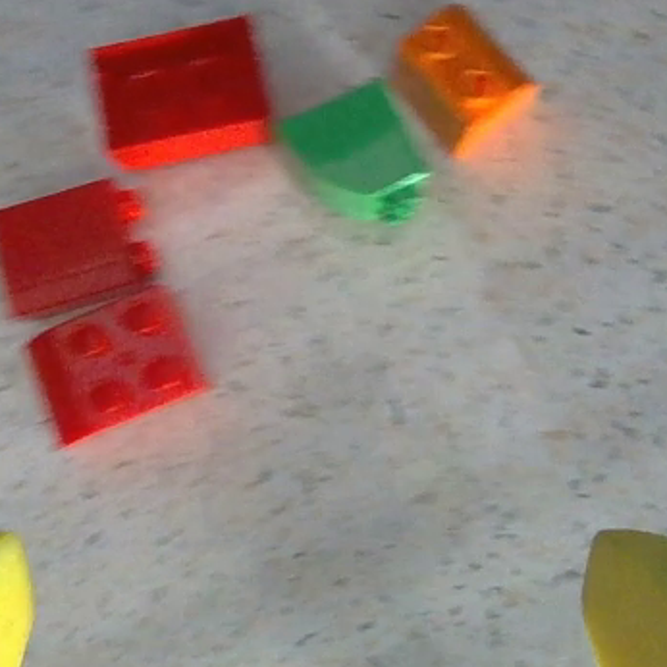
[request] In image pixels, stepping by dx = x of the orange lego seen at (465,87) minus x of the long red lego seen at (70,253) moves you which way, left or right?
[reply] right
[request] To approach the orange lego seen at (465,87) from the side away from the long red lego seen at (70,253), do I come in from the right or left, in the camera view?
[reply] right
